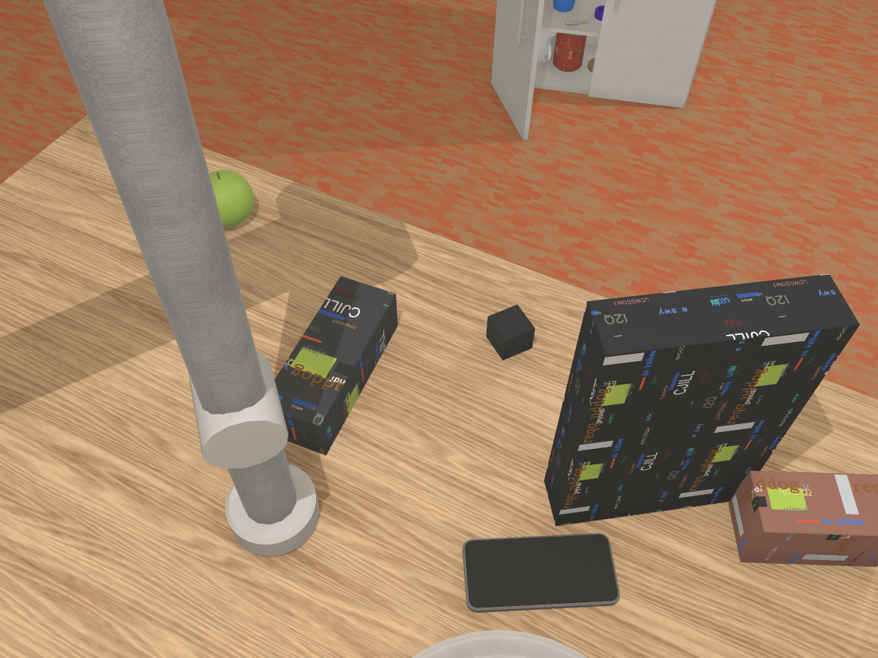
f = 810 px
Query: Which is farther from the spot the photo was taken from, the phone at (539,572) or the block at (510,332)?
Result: block
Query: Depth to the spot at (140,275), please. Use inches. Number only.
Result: 38.6
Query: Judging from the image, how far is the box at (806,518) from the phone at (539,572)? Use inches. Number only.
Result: 9.5
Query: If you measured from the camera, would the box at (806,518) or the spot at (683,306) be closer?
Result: spot at (683,306)
